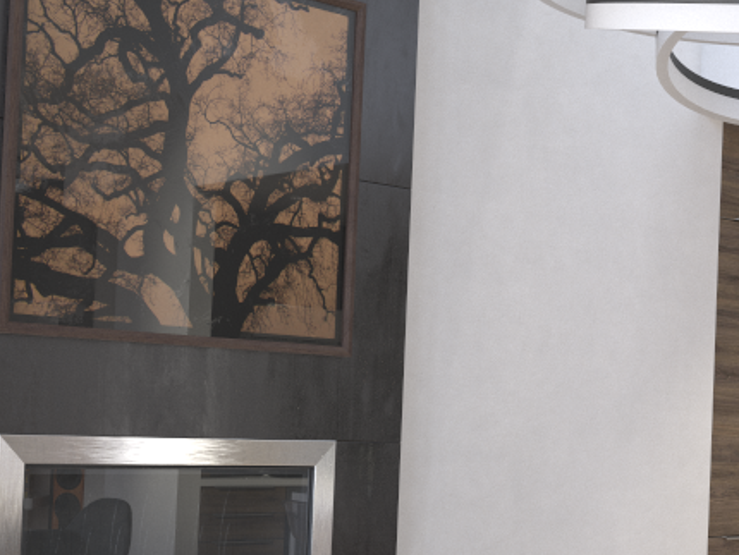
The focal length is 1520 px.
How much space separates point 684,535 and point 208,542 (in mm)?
2421

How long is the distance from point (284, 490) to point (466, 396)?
106 cm

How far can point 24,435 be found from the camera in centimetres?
361

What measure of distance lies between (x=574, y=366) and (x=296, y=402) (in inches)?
60.0

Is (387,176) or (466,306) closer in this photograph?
(387,176)

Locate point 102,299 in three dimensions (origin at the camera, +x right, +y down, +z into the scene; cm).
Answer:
(-65, 6, 375)

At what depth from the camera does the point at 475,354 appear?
5.04 meters

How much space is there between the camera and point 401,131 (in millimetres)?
4428

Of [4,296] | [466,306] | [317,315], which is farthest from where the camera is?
[466,306]

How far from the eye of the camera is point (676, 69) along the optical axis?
265 cm

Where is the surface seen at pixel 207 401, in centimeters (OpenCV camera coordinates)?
(-42, 32, 395)

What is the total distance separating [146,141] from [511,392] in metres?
1.80

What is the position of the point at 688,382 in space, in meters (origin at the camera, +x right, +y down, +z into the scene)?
(1.22, 0.40, 5.77)

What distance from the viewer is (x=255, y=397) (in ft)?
13.3

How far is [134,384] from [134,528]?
0.36 m

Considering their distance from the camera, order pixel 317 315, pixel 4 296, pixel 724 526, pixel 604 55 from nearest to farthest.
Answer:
pixel 4 296, pixel 317 315, pixel 604 55, pixel 724 526

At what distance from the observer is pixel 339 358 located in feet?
13.9

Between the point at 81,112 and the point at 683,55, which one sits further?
the point at 683,55

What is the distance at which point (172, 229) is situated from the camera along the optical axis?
12.8ft

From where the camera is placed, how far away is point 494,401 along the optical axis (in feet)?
16.7

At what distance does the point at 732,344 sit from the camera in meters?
5.96

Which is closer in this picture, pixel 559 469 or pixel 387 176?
pixel 387 176

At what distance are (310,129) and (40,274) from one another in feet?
2.98
